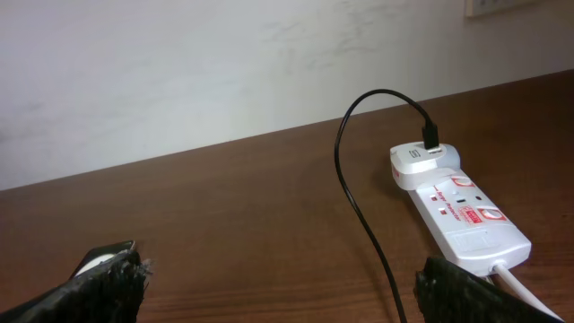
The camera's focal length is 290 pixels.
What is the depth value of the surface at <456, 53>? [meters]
0.561 meters or so.
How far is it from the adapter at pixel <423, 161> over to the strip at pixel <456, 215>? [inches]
roughly 2.7 inches
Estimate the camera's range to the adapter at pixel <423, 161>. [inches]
I'd estimate 13.0 inches.
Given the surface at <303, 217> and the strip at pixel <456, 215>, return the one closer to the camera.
The strip at pixel <456, 215> is the nearer one.
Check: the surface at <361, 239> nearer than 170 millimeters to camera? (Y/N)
N
